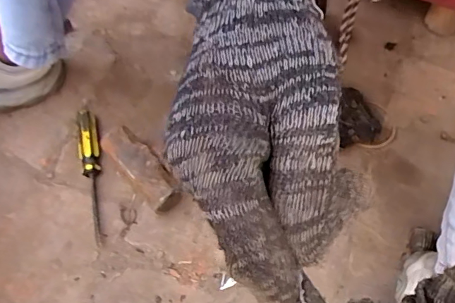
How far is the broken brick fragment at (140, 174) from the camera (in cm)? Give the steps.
Edge pixels: (110, 129), (174, 206)
Real size parallel to the image plane: about 11.0 cm
Size in pixels = sqrt((174 - 110)^2 + (206 - 129)^2) = 100 px
Focal length: about 450 px
Depth = focal length * real size / size in pixels = 450 * 11.0 / 100 = 49.5 cm
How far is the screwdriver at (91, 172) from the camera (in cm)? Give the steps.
Edge pixels: (92, 113), (97, 243)
Real size parallel to the image plane: about 14.5 cm
Size in pixels = sqrt((97 - 92)^2 + (243 - 113)^2) = 130 px
Depth = focal length * real size / size in pixels = 450 * 14.5 / 130 = 50.2 cm
